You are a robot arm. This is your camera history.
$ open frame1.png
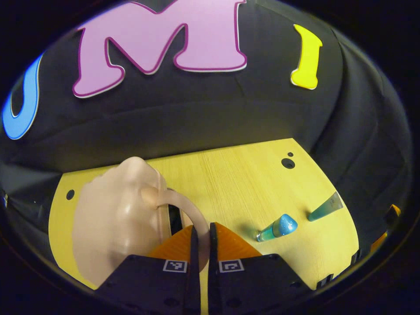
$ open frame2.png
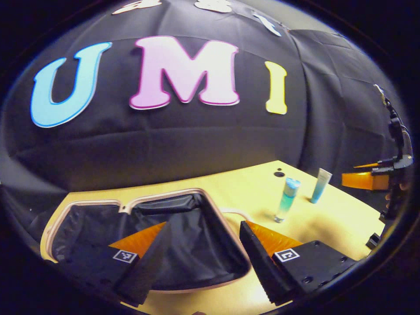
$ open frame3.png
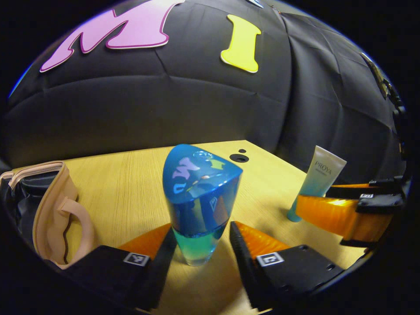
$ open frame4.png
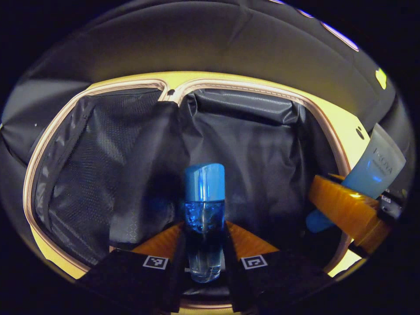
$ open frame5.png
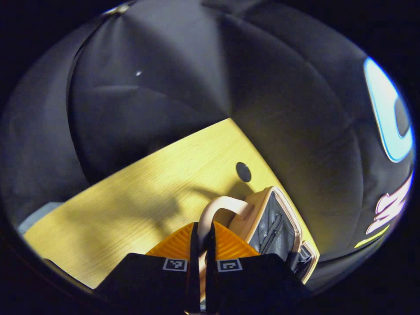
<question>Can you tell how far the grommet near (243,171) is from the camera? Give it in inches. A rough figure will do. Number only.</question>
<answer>14</answer>
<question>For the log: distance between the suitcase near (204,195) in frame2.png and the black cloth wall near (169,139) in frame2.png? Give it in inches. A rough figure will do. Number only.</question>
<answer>9</answer>
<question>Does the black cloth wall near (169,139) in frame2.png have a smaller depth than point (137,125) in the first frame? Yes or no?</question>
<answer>no</answer>
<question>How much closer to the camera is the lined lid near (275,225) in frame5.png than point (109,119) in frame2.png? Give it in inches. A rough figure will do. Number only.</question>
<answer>3</answer>
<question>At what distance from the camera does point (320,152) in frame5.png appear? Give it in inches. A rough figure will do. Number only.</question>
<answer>10</answer>
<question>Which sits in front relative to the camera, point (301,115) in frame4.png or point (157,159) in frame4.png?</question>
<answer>point (157,159) in frame4.png</answer>
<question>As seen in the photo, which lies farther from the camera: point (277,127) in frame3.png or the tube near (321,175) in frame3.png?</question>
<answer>point (277,127) in frame3.png</answer>
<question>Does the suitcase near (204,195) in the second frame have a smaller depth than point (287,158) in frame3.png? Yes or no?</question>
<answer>yes</answer>
